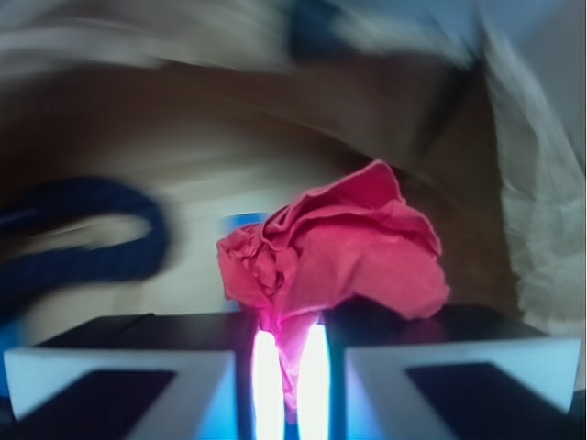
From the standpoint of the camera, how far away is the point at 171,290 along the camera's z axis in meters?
0.159

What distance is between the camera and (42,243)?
0.154 metres

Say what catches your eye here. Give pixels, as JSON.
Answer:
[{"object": "red paper", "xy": [339, 247]}]

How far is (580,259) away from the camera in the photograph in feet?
0.580

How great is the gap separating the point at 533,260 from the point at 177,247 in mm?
215

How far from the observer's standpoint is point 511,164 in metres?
0.180

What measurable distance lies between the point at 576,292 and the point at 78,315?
0.978 ft

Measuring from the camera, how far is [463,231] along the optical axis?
0.591 feet

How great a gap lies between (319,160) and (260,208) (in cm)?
4.6

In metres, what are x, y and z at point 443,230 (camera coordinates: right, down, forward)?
(0.099, 0.004, 0.179)

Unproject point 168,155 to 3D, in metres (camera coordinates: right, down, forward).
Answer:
(-0.062, -0.039, 0.168)

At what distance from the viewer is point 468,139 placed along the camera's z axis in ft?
0.605

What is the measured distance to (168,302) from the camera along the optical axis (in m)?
0.158

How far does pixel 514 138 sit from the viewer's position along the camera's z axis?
0.569ft
